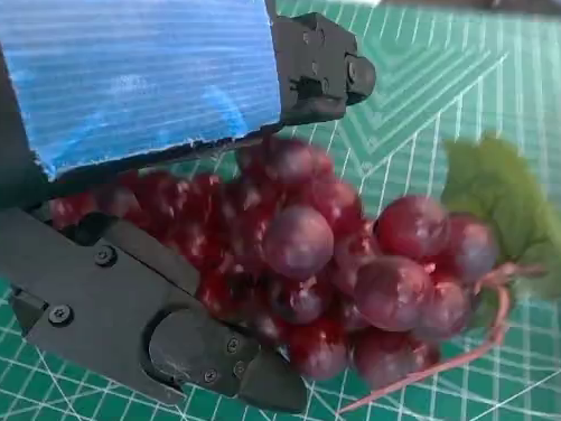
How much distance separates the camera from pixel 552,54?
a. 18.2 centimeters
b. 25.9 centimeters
b.
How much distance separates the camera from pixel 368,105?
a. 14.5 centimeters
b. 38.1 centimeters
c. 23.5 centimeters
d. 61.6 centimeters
c.
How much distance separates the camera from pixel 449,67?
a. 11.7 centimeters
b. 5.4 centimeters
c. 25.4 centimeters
c.
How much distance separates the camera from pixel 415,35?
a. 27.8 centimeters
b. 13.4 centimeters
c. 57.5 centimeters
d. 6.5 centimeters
a.
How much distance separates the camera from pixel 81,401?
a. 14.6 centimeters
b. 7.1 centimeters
a.
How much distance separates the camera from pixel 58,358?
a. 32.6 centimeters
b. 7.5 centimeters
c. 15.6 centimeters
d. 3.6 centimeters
c.
